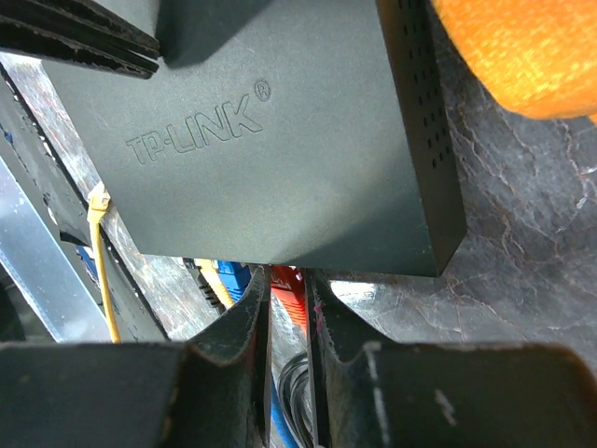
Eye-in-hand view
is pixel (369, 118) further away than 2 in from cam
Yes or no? yes
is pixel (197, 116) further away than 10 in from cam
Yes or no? no
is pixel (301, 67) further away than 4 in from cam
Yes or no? no
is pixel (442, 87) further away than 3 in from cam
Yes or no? yes
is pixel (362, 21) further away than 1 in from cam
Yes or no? yes
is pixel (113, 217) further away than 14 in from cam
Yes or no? no
